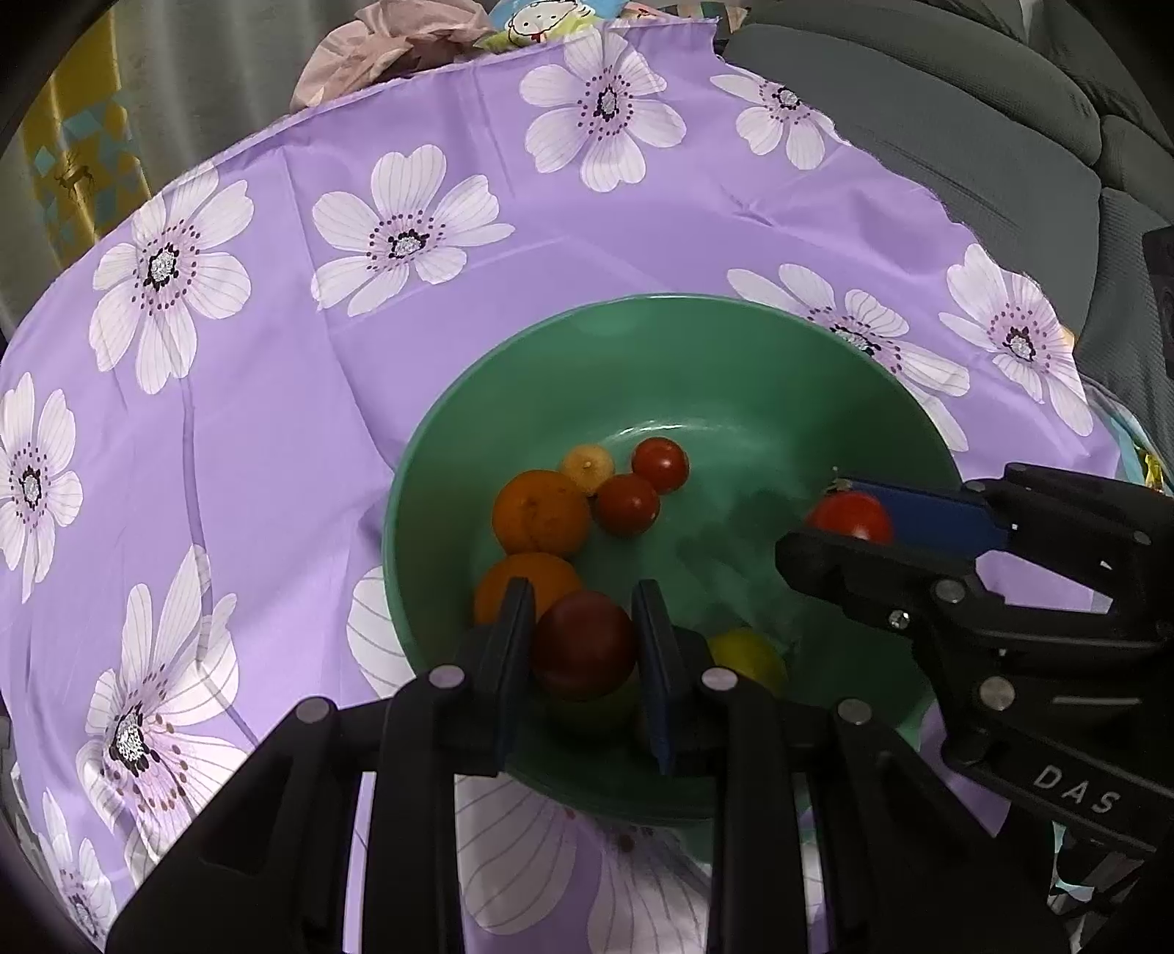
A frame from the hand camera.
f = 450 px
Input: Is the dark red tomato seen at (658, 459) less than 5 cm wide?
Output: yes
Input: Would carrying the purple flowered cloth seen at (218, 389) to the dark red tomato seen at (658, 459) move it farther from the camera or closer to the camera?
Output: closer
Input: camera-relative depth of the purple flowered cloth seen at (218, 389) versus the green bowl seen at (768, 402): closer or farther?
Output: farther
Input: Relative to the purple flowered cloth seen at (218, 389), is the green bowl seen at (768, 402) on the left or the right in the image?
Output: right
